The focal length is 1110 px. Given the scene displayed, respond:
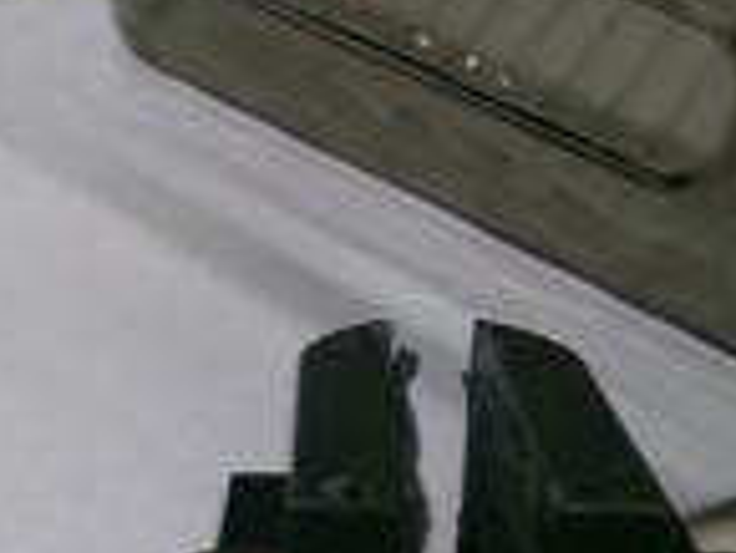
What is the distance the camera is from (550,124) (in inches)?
6.32

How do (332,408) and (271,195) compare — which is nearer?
(332,408)

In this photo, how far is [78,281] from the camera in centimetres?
18.5

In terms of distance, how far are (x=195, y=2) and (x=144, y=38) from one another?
0.071ft

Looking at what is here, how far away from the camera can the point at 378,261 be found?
0.186m

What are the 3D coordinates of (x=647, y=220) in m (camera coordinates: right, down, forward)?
(0.040, -0.008, 0.161)

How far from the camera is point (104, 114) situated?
0.205 meters

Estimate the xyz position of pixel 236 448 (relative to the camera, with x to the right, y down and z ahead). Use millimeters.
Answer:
(-20, 26, 166)

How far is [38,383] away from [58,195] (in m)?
0.038

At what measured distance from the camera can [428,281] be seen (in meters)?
0.183

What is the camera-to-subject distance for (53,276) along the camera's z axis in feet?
0.609

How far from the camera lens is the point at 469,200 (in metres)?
0.183

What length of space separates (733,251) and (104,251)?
0.333ft

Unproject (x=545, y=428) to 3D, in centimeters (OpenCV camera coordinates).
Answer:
(1.3, 1.2, 8.3)

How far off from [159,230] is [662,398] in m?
0.088

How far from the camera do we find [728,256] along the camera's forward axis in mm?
157

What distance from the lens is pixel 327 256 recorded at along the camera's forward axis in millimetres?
186

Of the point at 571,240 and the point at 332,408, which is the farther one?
the point at 571,240

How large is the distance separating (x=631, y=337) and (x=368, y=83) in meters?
0.058
